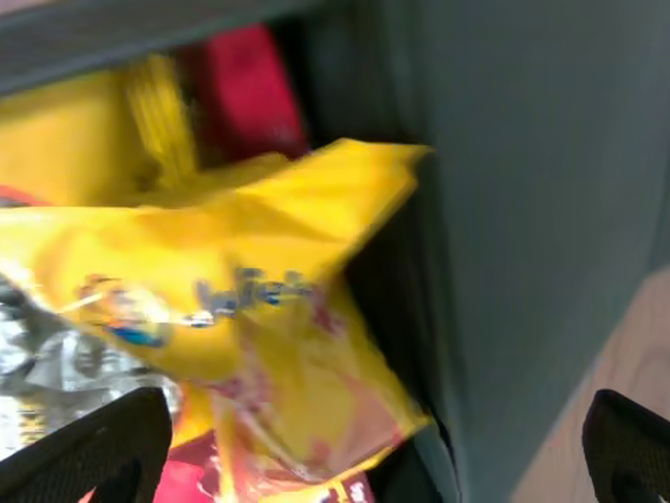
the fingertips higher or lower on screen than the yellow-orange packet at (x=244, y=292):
lower
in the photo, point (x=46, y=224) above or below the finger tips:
above
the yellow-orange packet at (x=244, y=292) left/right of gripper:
left
